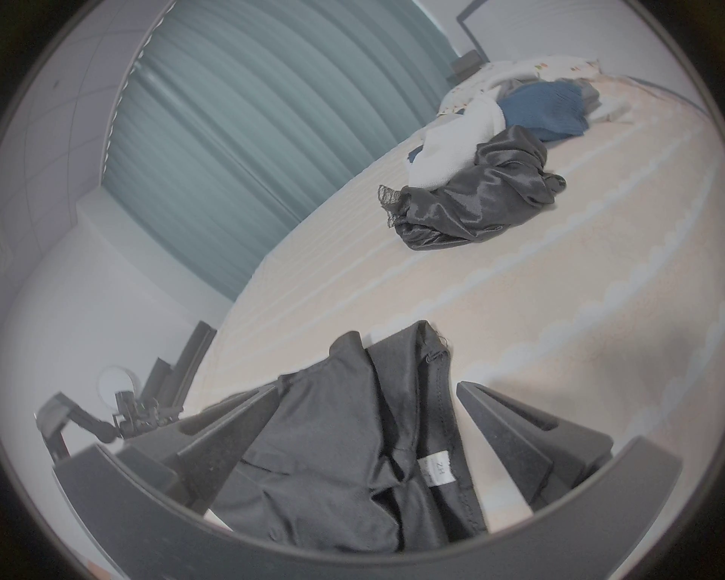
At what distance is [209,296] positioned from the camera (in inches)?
80.05

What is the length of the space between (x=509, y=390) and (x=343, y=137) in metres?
1.476

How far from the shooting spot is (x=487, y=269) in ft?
0.522

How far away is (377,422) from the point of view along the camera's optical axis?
0.124m

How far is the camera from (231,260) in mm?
1803

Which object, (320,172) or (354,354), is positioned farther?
(320,172)

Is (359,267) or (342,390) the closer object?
(342,390)

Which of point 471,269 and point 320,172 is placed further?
point 320,172

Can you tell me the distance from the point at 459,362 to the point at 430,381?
0.085 feet

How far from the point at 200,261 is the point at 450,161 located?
2513 mm

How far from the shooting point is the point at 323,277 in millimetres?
389

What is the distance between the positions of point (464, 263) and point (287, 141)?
1.484 metres

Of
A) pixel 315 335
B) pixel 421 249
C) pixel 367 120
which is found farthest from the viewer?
pixel 367 120

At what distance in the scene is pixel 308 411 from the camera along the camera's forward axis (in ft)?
0.604

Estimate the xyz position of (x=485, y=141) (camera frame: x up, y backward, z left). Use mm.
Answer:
(177, -174, -148)

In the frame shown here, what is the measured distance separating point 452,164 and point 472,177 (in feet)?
0.136

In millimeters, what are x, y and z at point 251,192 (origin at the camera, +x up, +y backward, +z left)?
(783, -1343, 888)

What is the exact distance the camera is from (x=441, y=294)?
17.9 cm

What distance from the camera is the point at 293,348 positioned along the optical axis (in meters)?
0.299

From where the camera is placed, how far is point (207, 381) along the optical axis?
564 mm

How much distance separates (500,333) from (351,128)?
1.433 meters

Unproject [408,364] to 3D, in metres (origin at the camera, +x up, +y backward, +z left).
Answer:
(-0.057, -0.144, -0.036)

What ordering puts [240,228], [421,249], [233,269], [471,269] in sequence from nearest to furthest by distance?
[471,269], [421,249], [240,228], [233,269]
